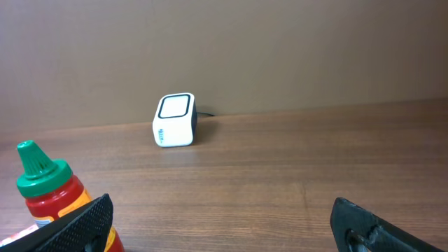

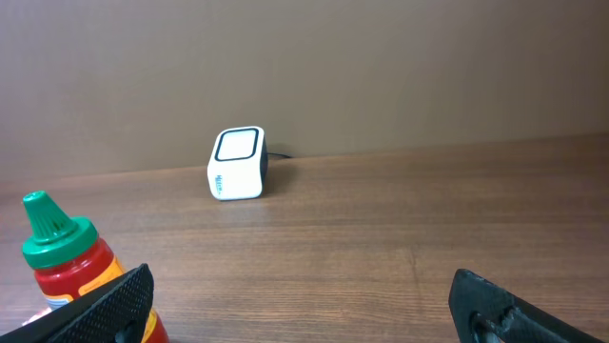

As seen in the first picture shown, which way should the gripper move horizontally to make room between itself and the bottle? right
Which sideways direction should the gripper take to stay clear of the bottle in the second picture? right
